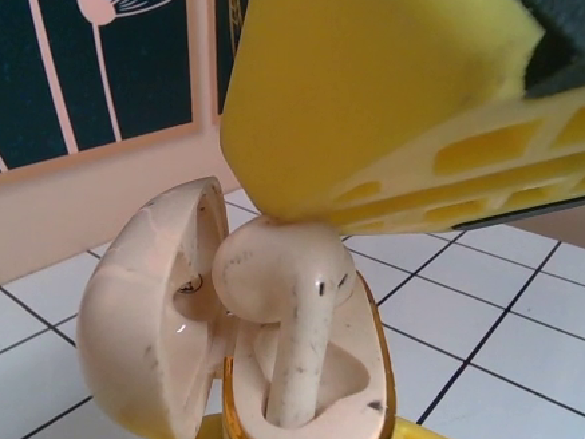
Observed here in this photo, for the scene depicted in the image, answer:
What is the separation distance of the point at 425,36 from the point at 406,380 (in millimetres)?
404

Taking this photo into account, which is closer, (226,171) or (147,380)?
(147,380)

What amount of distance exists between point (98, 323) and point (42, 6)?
1.652 feet

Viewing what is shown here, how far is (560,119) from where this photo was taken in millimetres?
51

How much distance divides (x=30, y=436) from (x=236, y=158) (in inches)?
14.34

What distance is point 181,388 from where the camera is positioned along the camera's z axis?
0.070 m

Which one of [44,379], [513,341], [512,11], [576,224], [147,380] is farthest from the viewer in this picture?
[576,224]

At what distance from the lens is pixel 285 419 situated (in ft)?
0.211

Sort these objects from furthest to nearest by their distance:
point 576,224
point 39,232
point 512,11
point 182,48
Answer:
point 576,224 > point 182,48 > point 39,232 > point 512,11

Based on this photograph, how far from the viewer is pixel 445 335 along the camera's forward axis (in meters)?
0.469

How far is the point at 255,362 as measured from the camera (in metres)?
0.073

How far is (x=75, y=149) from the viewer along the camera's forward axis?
0.543m

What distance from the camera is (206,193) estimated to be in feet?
0.279

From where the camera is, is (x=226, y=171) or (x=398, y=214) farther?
(x=226, y=171)

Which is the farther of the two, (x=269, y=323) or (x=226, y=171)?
(x=226, y=171)

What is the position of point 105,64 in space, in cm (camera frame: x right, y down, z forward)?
(-19.1, -15.7, 54.5)

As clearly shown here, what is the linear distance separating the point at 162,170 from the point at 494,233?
0.416 m

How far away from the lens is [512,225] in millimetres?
731

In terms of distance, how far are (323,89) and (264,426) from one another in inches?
1.61

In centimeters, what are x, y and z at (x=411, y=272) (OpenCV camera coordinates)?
(12.8, 5.7, 56.8)

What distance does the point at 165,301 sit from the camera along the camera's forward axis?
0.219ft

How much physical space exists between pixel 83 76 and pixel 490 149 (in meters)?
0.542

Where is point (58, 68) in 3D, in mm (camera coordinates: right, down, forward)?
(-222, -142, 507)
